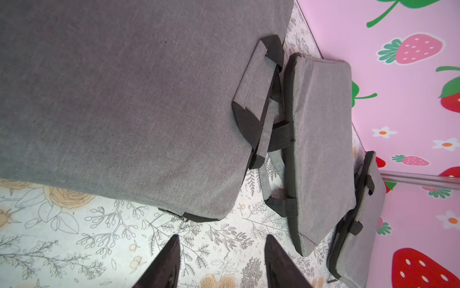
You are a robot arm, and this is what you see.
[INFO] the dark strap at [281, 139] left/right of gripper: Right.
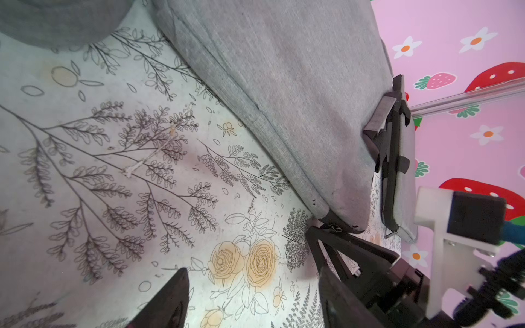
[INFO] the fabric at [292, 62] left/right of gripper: Right.
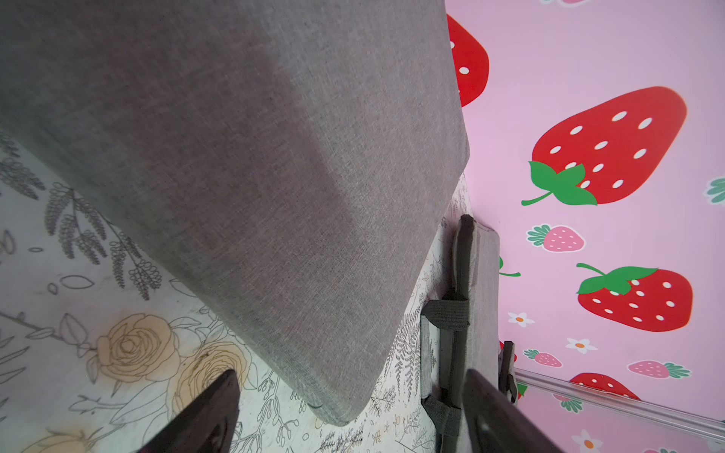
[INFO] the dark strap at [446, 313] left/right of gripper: Right.
